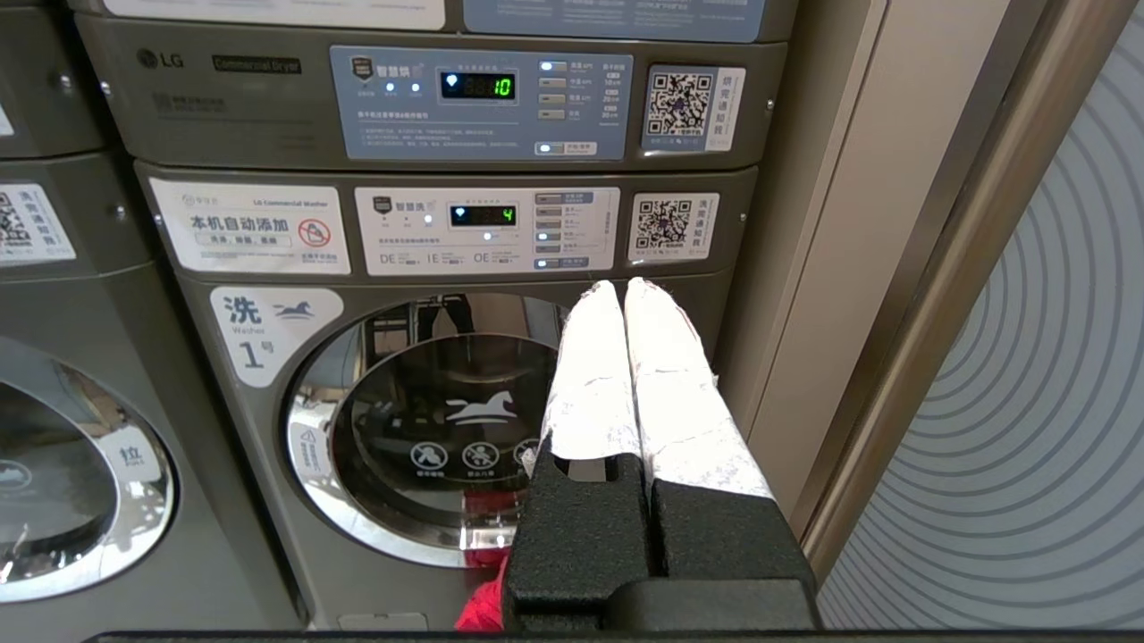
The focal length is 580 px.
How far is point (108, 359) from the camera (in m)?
0.708
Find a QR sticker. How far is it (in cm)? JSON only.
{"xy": [681, 90], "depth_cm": 58.4}
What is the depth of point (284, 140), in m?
0.558
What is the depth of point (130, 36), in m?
0.502
